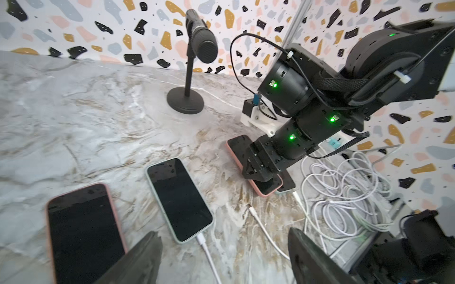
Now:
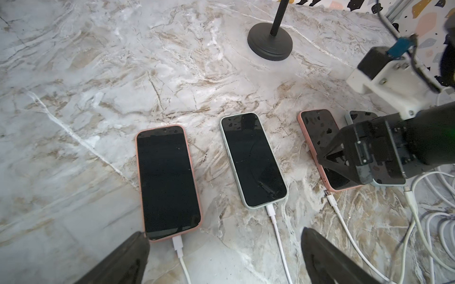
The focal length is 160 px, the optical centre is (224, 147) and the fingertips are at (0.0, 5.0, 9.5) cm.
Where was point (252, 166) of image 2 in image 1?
[179, 204]
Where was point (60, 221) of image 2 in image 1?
out of view
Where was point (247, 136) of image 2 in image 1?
[172, 179]
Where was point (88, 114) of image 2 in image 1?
out of view
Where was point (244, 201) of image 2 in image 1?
[176, 238]
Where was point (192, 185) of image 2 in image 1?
[118, 240]
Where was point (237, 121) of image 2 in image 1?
[162, 167]
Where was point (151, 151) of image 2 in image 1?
[65, 216]
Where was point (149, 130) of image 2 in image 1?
[64, 194]
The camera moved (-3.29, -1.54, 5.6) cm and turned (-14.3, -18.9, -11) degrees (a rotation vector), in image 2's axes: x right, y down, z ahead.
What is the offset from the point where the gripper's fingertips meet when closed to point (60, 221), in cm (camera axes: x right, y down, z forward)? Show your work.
Match in image 1: out of view, so can't triangulate
Depth ~ 18.6 cm
Right of the camera ~ -19.2 cm
Down from the camera ~ 8.0 cm
From the fingertips = (right, down, depth) - fingertips = (-19.2, 8.0, 18.6) - (0.0, 5.0, 9.5) = (-19.2, 3.0, 9.1) cm
Between the fingers? no
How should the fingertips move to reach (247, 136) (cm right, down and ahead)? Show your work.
Match in image 1: (172, 179)
Lens distortion: small
Without the rotation = (172, 179) rotated by (14.3, 18.9, 11) degrees = (226, 133)
Parallax in x = 226 - 247 = -21 px
Pixels from centre = 226 - 224 = 2 px
Depth = (focal length * move right - pixels from centre * move ahead) / parallax = (160 * (-3.29) - 2 * 5.6) / (-21) = (-526.4 - 11.2) / (-21) = -537.6 / (-21) = 25.6 cm
Right of the camera = (x - centre x) * depth / focal length = (247 - 224) * 25.6 / 160 = 3.7 cm
Down from the camera = (y - centre y) * depth / focal length = (136 - 147) * 25.6 / 160 = -1.8 cm
From the fingertips = (right, down, depth) - fingertips = (3.7, -1.8, 25.6) - (0.0, 5.0, 9.5) = (3.7, -6.8, 16.1) cm
Between the fingers? no
